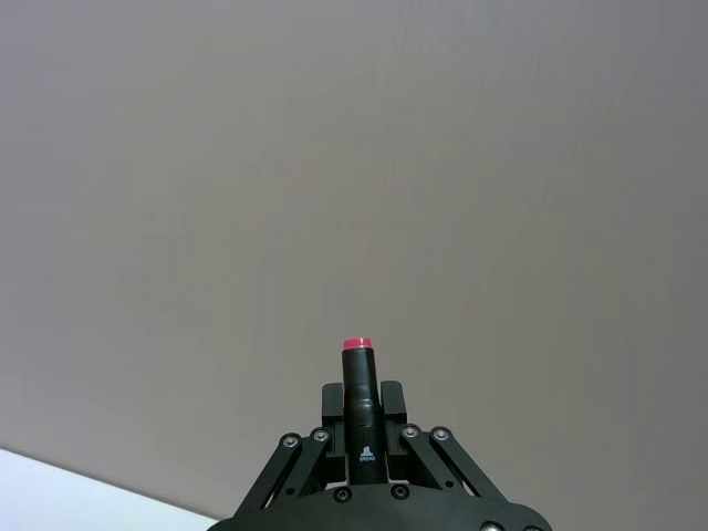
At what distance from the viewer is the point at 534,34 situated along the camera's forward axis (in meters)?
0.219

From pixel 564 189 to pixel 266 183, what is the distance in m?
0.172

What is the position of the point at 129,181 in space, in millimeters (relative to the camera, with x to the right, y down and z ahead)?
(-151, -57, 295)

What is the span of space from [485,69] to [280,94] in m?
0.116

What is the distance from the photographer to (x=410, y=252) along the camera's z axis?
0.258m

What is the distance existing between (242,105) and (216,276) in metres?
0.112

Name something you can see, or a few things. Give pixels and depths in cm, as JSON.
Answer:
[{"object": "pen", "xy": [357, 404], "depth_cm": 14.6}]

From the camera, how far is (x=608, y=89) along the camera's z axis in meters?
0.216

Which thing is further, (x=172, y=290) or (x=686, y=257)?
(x=172, y=290)

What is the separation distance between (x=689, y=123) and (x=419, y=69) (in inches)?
5.34

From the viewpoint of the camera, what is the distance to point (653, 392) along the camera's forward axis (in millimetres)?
240

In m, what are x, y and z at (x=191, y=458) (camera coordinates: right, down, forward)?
(-0.123, 0.149, 0.334)

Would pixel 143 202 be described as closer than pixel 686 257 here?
No

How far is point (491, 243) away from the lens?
245 millimetres

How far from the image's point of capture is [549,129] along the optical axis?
226 millimetres

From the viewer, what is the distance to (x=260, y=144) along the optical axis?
0.267 m

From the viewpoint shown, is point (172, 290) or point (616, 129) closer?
point (616, 129)

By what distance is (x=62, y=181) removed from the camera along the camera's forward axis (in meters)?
0.308
